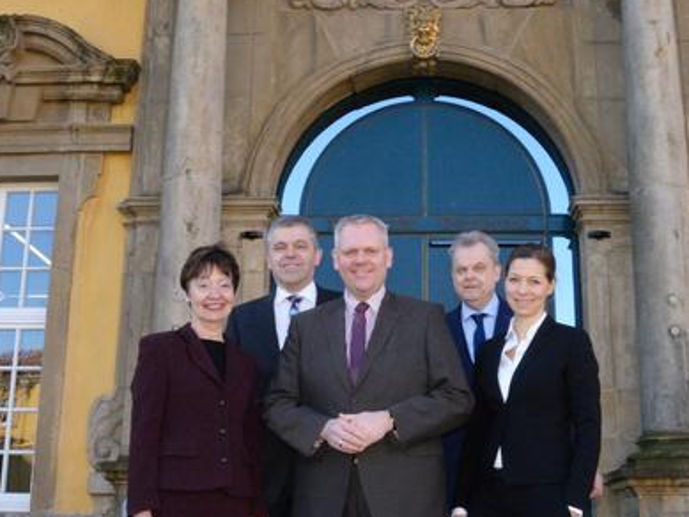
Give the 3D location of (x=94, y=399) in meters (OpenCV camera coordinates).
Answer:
(-1.70, 0.96, 7.79)

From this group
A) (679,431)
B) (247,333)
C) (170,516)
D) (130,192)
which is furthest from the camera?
(130,192)

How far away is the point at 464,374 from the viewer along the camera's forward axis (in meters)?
3.72

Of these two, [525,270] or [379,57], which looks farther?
[379,57]

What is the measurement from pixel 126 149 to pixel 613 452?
4055mm

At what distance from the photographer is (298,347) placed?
379 cm

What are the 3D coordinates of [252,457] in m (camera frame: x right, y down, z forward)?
(-0.31, 0.67, 3.82)

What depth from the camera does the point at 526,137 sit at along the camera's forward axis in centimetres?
828

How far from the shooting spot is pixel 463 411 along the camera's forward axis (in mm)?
3576

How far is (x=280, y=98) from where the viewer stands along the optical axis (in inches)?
319

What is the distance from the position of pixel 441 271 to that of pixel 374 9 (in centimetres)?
205

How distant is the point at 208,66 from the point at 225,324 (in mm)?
3776

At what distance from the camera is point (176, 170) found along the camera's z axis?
7.51 m

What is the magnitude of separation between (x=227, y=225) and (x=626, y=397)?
2.99 meters

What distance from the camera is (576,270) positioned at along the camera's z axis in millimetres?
7902

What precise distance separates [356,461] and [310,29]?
208 inches

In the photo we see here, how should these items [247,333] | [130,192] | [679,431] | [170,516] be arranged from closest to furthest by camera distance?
[170,516]
[247,333]
[679,431]
[130,192]

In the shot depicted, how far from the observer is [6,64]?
836 cm

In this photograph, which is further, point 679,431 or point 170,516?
point 679,431

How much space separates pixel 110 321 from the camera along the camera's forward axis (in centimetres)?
789

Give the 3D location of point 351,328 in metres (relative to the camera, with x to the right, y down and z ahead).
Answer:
(0.03, 0.24, 3.77)

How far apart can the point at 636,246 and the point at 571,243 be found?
0.82 metres

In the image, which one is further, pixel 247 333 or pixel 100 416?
pixel 100 416
